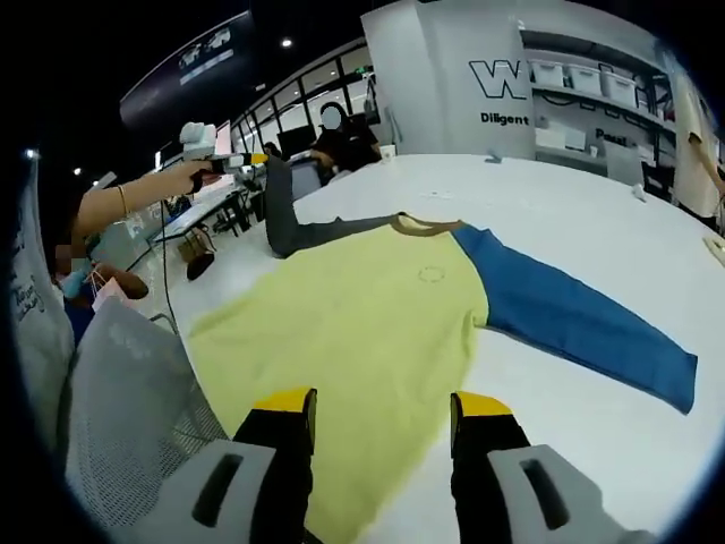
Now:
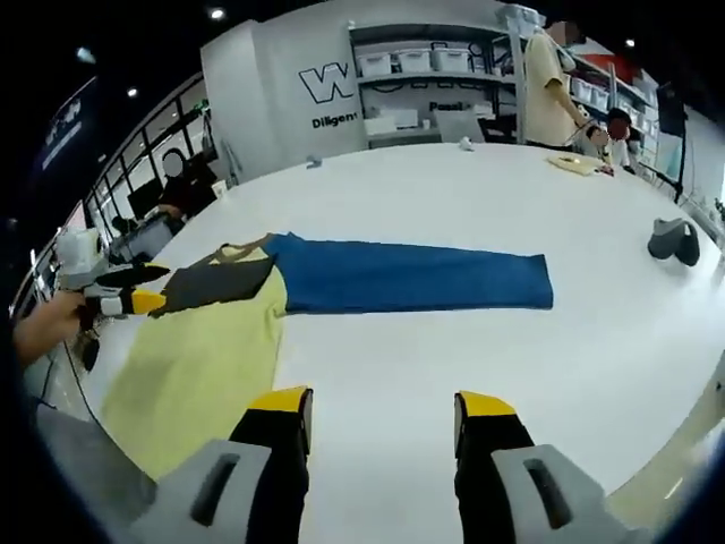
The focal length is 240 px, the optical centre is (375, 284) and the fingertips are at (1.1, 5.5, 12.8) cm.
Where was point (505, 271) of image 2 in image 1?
[671, 361]
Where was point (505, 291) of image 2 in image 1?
[666, 383]
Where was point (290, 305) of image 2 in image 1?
[492, 318]
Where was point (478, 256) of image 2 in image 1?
[657, 336]
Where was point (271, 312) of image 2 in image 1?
[471, 318]
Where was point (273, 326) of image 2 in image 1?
[472, 338]
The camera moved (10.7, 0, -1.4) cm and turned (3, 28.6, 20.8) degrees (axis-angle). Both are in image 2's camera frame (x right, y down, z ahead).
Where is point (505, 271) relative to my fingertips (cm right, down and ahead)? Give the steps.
Match in image 1: (671, 361)
Lens distortion: too large to triangulate
Depth by eye ≈ 25.9 cm
Right of the camera ≈ 15.7 cm
Down from the camera ≈ -1.6 cm
From the fingertips = (right, down, depth) − fingertips = (15.7, -1.6, 25.9) − (1.1, 5.5, 12.8) = (14.6, -7.1, 13.1) cm
If I closed now, would that point be between the fingertips? no
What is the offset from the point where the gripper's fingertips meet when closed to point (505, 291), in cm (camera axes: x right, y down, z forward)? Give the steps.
Match in image 1: (666, 383)
Lens distortion: too large to triangulate
Depth by eye ≈ 23.5 cm
Right of the camera ≈ 14.2 cm
Down from the camera ≈ 0.8 cm
From the fingertips = (right, down, depth) − fingertips = (14.2, 0.8, 23.5) − (1.1, 5.5, 12.8) = (13.1, -4.7, 10.7) cm
If I closed now, would that point be between the fingertips? no
